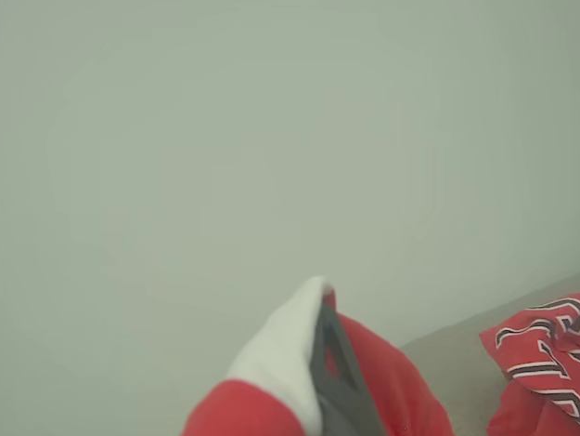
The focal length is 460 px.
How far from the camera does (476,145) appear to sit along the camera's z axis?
28.36 inches

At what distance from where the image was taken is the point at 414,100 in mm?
698

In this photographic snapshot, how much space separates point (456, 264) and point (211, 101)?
0.457 m

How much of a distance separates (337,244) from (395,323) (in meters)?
0.171

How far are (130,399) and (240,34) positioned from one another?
22.57 inches

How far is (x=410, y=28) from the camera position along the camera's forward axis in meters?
0.680

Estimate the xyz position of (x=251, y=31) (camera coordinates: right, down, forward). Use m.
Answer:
(-0.052, -0.250, 0.656)

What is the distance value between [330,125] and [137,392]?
51.5 centimetres

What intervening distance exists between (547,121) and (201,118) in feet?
1.739

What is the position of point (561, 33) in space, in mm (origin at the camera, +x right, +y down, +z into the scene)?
(407, -274, 708)

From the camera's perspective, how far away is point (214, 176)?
0.682 meters

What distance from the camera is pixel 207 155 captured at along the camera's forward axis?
676 millimetres

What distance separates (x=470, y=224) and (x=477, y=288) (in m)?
0.112

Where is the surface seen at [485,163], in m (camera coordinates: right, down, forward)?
(0.306, -0.085, 0.727)

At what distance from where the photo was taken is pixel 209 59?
0.656 metres

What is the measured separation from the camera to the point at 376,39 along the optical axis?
67.7 centimetres

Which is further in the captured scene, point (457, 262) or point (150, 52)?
point (457, 262)

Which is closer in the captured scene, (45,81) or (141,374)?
(45,81)

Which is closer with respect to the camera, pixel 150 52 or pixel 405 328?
pixel 150 52

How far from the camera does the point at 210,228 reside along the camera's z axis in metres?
0.693

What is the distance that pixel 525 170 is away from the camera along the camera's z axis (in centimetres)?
73.6
